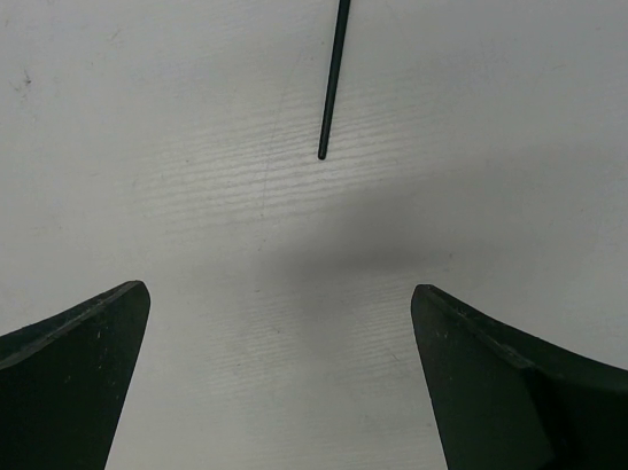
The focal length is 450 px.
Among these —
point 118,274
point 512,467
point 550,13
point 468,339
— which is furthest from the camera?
point 118,274

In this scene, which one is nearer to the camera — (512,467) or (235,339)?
(512,467)

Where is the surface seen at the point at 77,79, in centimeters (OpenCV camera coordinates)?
(-13.6, -8.9, 25.1)

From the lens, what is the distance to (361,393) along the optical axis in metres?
0.258

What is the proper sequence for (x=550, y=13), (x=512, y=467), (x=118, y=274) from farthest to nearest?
(x=118, y=274)
(x=550, y=13)
(x=512, y=467)

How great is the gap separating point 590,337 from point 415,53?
0.590 feet

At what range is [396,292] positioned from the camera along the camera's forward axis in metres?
0.251

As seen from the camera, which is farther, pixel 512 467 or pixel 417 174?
pixel 417 174

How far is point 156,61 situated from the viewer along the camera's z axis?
24.7cm

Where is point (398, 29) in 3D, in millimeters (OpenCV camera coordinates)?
(44, -108, 237)

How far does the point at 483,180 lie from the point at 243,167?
5.11 inches

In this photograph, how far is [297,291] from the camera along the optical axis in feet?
0.836

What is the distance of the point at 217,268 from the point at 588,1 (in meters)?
0.238

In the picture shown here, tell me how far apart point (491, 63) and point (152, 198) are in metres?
0.199

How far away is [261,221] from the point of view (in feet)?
0.827

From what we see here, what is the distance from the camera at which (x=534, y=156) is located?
23.9 centimetres

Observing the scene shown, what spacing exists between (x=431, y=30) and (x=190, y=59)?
130mm

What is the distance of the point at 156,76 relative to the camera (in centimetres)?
24.8

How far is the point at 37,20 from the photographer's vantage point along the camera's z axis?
0.249 meters

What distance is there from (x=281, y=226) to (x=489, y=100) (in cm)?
12.9

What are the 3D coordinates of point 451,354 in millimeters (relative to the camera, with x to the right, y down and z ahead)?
(34, 30, 113)

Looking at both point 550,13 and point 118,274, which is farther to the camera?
point 118,274

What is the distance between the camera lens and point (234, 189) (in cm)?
25.1
